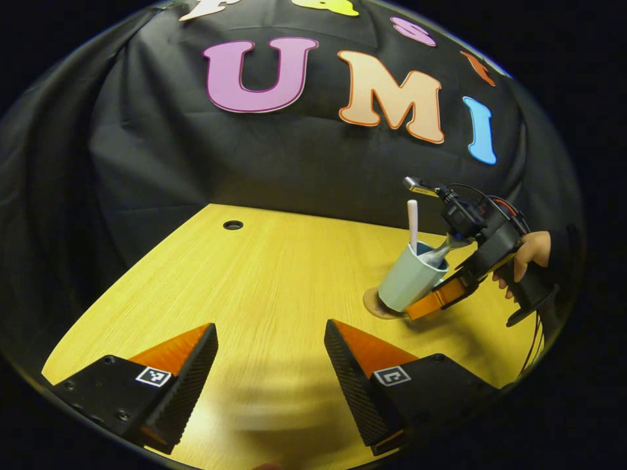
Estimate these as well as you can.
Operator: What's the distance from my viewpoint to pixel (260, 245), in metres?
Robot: 0.467 metres
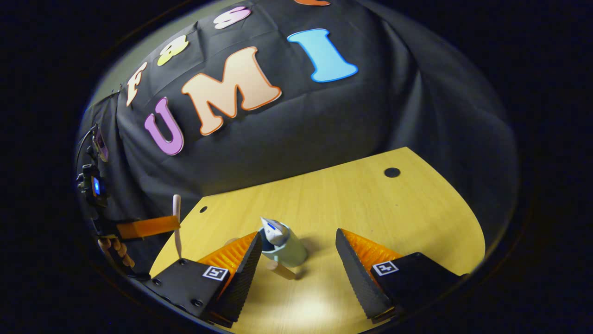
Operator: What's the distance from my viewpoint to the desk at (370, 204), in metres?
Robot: 0.341 metres
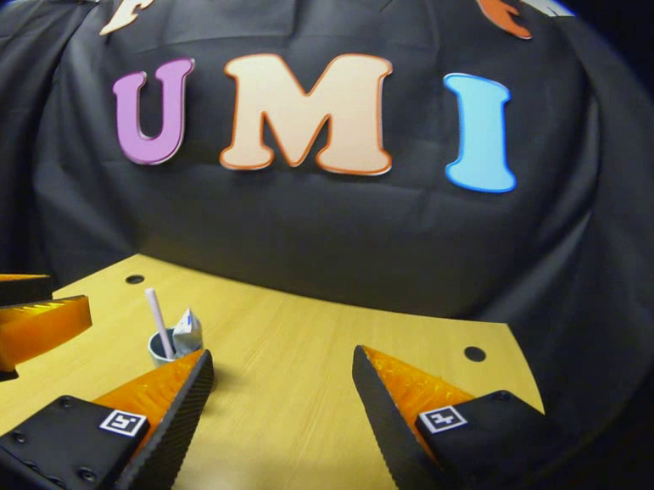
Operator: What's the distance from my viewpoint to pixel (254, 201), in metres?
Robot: 0.618 metres
